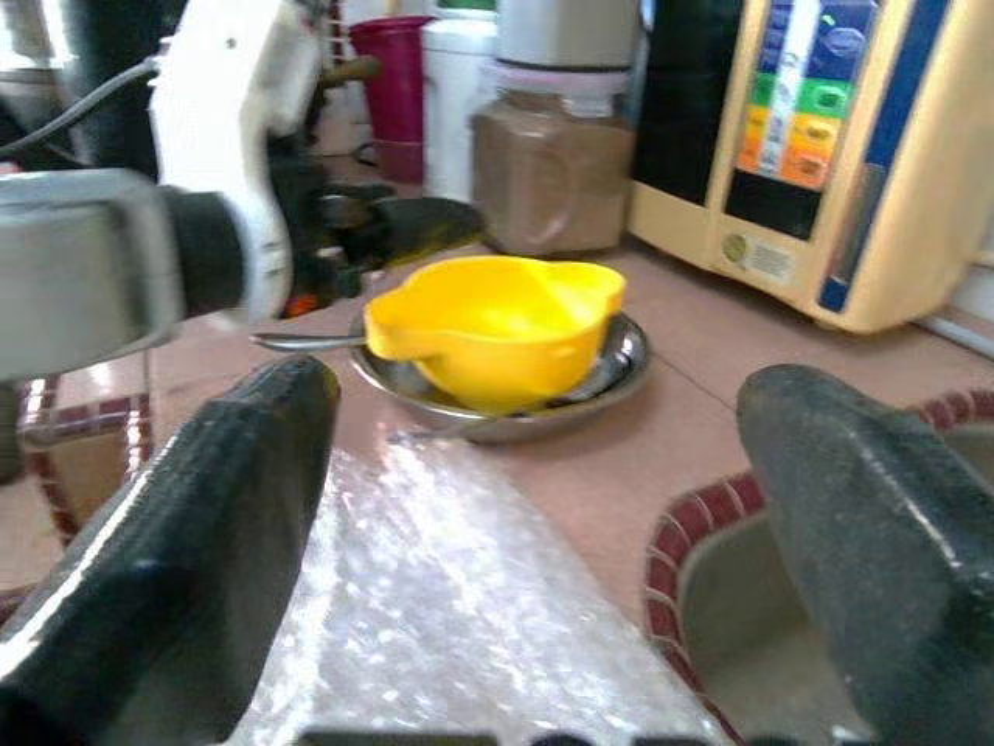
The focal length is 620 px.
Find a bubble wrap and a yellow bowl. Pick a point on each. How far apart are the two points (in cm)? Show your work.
Bubble wrap: at (443, 614), depth ≈ 18.3 cm
Yellow bowl: at (513, 353), depth ≈ 28.1 cm
Difference across the image ≈ 8.3 cm
Depth difference = 28.1 - 18.3 = 9.8 cm
Straight-line distance = √(difference across the image² + depth difference²) = √(8.3² + 9.8²) = 12.8 cm
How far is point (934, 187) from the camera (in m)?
0.34
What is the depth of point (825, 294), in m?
0.39
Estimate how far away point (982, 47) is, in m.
0.31
